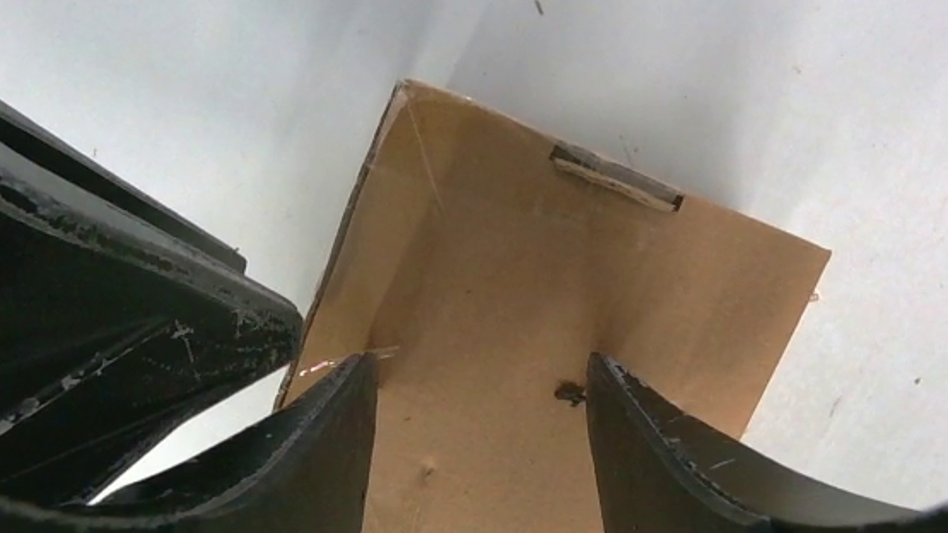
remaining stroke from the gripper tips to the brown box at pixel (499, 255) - 0.7 inches
